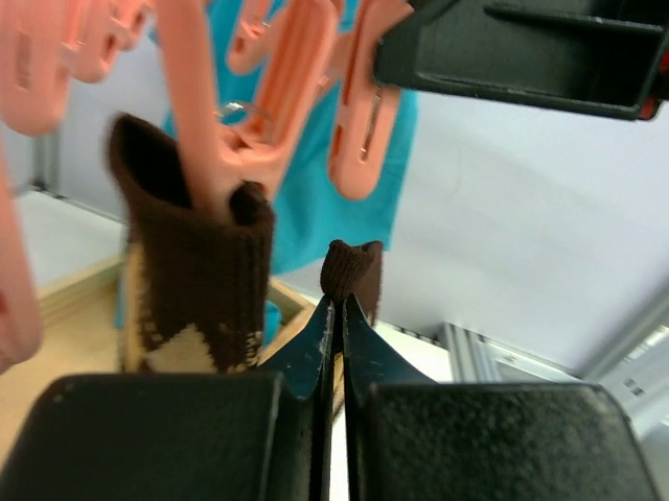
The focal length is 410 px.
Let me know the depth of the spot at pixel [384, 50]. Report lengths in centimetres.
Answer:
Roughly 11.0 centimetres.
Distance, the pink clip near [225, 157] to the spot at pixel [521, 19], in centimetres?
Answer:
Looks like 9.2 centimetres.
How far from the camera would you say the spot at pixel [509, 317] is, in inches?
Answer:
The camera is 28.7 inches from the spot at pixel [509, 317].
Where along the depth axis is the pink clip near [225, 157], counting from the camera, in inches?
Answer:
It's 3.3 inches away.
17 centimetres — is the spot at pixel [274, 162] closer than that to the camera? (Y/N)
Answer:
Y
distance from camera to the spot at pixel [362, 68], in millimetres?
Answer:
Roughly 115 millimetres from the viewpoint.
